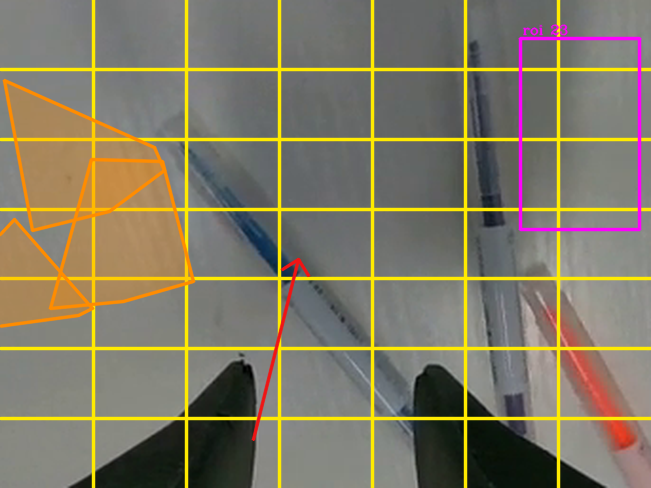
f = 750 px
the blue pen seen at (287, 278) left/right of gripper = Left.
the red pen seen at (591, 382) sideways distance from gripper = Right 2.8 inches.
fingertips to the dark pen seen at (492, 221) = 2.8 inches.
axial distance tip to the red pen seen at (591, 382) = 1.2 inches.
